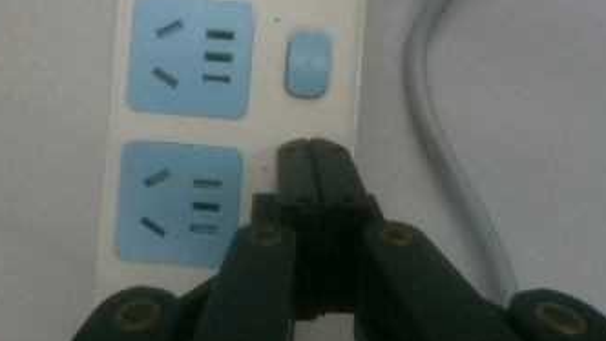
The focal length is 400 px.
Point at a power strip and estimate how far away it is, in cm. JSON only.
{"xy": [243, 11], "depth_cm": 11.3}
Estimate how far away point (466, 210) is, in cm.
14.2
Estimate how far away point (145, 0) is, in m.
0.11
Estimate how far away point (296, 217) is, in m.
0.08
